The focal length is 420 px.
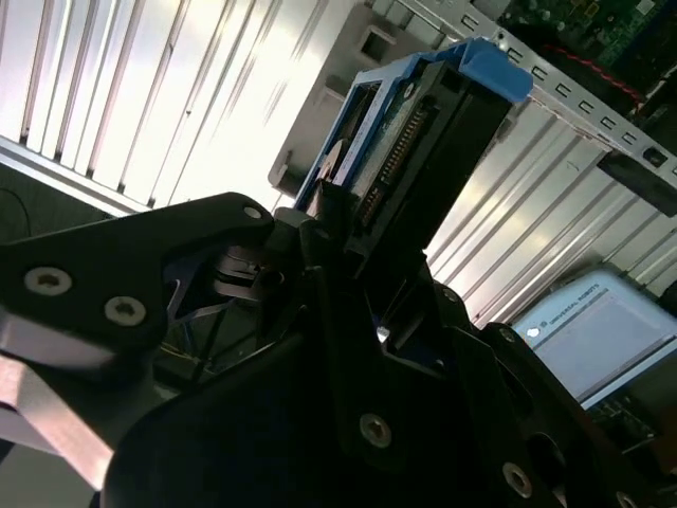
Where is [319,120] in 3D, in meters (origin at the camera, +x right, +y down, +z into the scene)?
(-0.019, -0.148, 0.470)

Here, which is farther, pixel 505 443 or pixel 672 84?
pixel 672 84

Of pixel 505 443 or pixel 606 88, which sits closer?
pixel 505 443

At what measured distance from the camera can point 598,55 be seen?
0.417m

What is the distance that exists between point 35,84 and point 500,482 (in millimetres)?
586

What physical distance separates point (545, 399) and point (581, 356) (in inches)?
23.94

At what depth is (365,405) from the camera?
2.67 inches

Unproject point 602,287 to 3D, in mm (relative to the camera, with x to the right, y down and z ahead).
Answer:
(347, 46, 543)

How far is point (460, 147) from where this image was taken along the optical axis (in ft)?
0.355

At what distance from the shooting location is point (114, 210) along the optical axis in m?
0.545

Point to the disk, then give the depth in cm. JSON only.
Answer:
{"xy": [423, 139], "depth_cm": 11.1}

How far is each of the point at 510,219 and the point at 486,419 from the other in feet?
1.659

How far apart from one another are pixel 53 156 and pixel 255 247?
0.532m

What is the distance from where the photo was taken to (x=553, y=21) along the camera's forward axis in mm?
402

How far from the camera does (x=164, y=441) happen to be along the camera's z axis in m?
0.056

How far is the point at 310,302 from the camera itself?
9.1cm

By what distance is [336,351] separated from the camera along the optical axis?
7.6 cm

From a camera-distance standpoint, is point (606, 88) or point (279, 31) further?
point (279, 31)
